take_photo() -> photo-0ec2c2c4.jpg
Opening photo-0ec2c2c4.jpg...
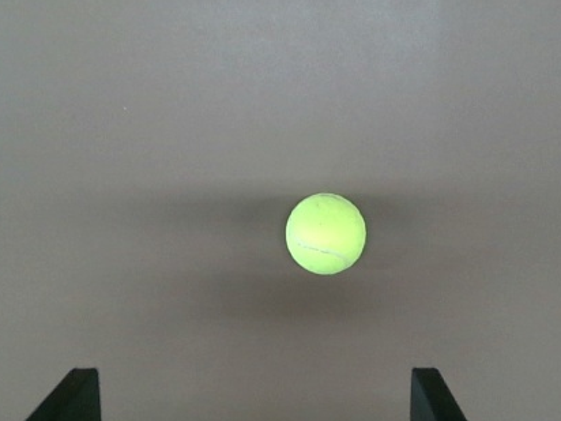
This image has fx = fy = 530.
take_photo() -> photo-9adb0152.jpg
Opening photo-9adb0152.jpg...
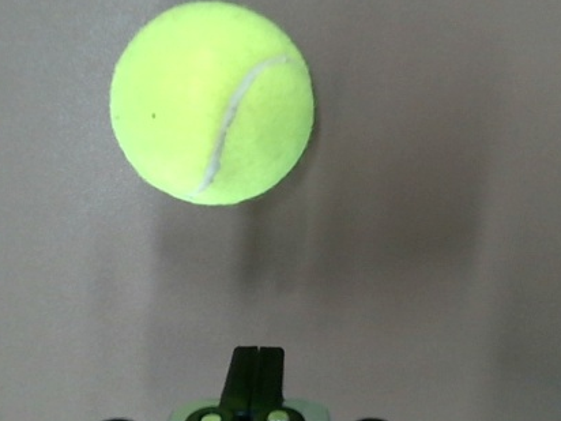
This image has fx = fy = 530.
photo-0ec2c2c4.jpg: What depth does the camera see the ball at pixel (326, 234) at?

41.4 centimetres or so.

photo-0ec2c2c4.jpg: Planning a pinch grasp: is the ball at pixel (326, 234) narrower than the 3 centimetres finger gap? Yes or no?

no

